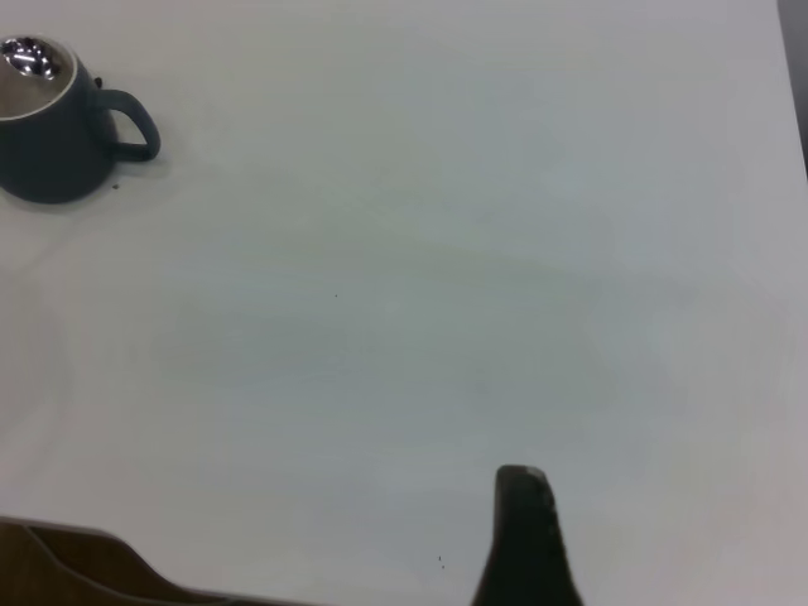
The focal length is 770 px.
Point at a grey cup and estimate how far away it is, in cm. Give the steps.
Position in the image: (51, 152)
Opposite edges: (80, 59), (80, 198)
Apparent size = 198 - 59 = 139 px
Real size ≈ 9.9 cm
Distance = focal length · real size / apparent size = 770 · 9.9 / 139 = 54.8 cm
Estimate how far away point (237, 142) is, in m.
0.597
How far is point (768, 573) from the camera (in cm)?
44.6
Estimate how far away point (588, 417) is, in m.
0.490
